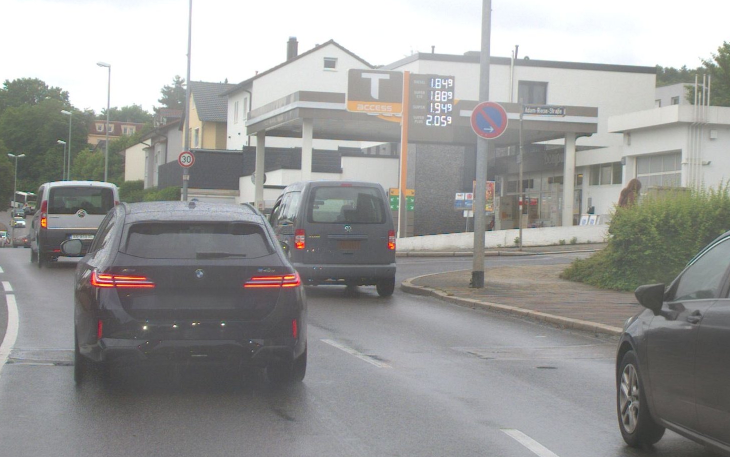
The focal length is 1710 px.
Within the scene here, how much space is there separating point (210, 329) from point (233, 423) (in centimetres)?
73

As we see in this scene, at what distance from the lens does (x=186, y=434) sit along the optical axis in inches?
428

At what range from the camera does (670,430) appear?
1019 centimetres

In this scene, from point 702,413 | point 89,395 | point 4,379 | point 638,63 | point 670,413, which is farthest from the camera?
point 638,63

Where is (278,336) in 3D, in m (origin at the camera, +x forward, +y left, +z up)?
(12.98, 0.65, -0.81)

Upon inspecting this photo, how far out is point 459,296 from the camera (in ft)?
86.9

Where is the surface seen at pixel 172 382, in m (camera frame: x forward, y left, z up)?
(13.64, 1.53, -1.22)

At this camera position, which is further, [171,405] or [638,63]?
[638,63]

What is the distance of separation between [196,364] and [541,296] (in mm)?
13445

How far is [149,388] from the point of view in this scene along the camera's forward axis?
42.8ft

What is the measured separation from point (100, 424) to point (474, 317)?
10.7 m

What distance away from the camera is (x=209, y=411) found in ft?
40.8

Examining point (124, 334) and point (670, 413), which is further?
point (124, 334)

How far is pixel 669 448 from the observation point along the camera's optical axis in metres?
10.2

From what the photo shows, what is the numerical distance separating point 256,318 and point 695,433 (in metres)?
4.45

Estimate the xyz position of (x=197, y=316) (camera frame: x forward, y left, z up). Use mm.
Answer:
(12891, 1263, -659)

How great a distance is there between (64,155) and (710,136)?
131 ft

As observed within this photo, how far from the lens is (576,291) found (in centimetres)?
2703

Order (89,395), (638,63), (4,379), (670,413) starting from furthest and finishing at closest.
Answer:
(638,63) > (4,379) > (89,395) > (670,413)

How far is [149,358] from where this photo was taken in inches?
504

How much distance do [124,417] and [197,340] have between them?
778 millimetres

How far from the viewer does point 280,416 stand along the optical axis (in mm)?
12718

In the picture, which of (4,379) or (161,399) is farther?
(4,379)
